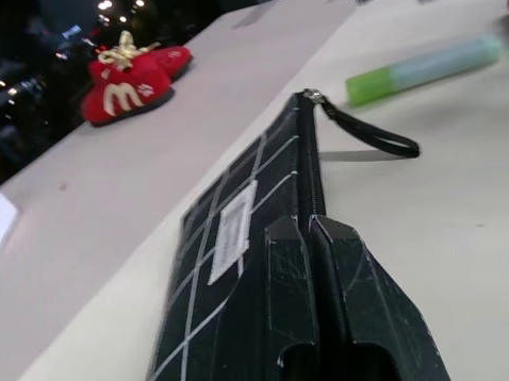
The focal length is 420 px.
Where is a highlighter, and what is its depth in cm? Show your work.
Pixel: (423, 67)
Edges: (348, 94), (501, 45)
Size in pixels = √((501 − 348)² + (94 − 45)²) = 161 px
Physical size ≈ 11.0 cm
Depth = focal length × physical size / size in pixels = 420 × 11.0 / 161 = 28.7 cm
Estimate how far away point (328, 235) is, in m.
0.080
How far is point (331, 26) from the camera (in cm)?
52.4
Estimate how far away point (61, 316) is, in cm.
27.3
